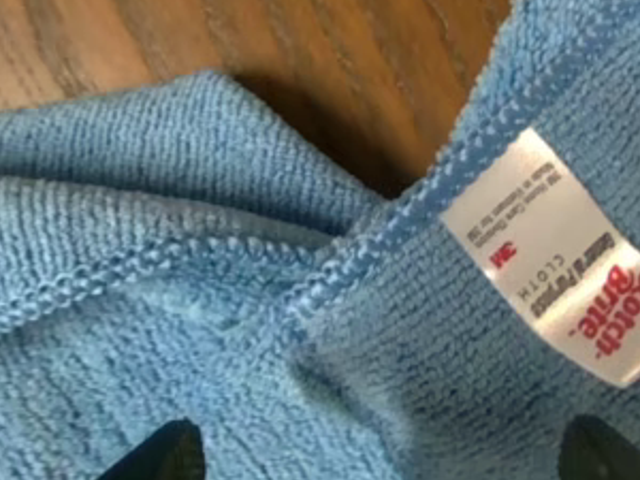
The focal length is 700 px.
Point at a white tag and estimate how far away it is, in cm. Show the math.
Position in the image: (519, 229)
Opposite edges: (524, 318), (611, 224)
Span in the image = sqrt((611 - 524)^2 + (318 - 224)^2) = 128 px
Physical span: about 2.3 cm
Distance from the camera = focal length * physical span / span in the image = 700 * 2.3 / 128 = 12.6 cm
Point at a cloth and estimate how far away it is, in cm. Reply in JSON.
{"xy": [11, 284], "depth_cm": 11.1}
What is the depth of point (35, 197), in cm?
11.3
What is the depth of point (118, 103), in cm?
14.1
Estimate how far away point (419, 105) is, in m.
0.154
